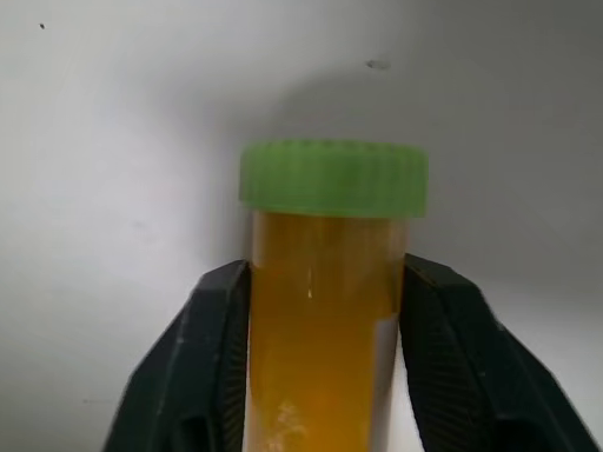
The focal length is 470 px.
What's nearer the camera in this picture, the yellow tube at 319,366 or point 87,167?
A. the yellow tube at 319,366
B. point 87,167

A

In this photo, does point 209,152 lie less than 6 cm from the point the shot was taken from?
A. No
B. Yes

A

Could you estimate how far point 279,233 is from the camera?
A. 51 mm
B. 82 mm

B

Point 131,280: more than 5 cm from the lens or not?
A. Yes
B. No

A

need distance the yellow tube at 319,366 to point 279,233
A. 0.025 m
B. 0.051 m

A

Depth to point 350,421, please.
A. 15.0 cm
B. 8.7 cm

B

